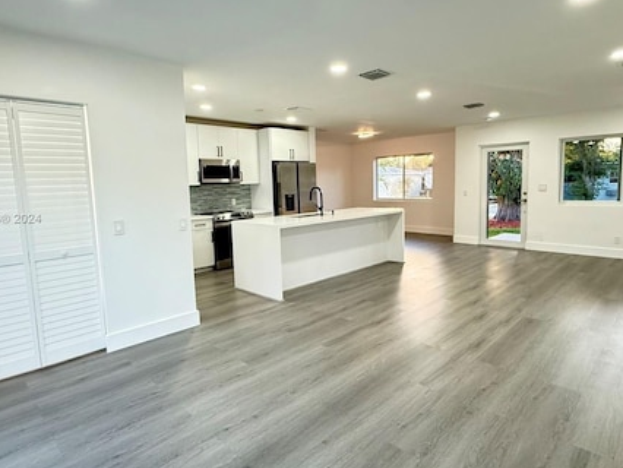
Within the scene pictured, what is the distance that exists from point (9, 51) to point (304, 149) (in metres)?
5.41

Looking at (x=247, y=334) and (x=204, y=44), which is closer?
(x=204, y=44)

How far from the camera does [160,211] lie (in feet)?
11.7

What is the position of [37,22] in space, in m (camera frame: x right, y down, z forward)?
(-1.90, -1.48, 2.60)

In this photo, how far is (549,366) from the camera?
9.25 feet

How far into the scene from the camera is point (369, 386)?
2.64m

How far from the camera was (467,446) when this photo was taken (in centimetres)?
203

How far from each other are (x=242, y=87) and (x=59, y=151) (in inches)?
85.4

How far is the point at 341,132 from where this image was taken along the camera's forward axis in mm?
8593

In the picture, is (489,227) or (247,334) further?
(489,227)

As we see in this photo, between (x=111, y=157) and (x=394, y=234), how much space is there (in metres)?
4.53

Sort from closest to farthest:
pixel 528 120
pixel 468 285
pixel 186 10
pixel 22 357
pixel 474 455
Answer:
pixel 474 455 < pixel 186 10 < pixel 22 357 < pixel 468 285 < pixel 528 120

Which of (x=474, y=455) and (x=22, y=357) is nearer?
(x=474, y=455)

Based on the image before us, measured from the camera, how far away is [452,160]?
9.11 metres

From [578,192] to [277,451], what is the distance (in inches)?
281

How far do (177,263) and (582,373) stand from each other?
352cm

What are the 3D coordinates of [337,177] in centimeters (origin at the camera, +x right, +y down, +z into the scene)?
(77, -167, 1081)

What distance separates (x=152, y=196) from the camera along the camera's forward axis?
11.5ft

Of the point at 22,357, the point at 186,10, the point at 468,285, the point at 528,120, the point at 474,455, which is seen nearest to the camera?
the point at 474,455

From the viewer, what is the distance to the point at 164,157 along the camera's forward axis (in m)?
3.53

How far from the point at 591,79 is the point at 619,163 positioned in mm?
2812

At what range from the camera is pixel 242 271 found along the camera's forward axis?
5.16 metres

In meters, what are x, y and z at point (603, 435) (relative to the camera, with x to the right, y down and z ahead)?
(1.62, 1.11, 2.08)
